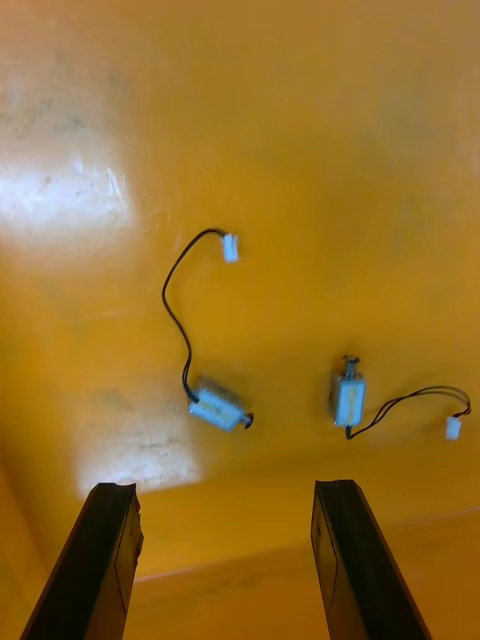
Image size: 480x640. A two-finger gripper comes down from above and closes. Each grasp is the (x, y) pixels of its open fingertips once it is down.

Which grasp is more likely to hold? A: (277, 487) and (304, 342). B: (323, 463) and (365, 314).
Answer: B

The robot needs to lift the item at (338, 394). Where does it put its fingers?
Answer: [[304, 396], [383, 392]]

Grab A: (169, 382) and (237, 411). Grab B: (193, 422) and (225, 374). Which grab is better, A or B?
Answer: B

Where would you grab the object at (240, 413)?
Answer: [[192, 433], [240, 370]]

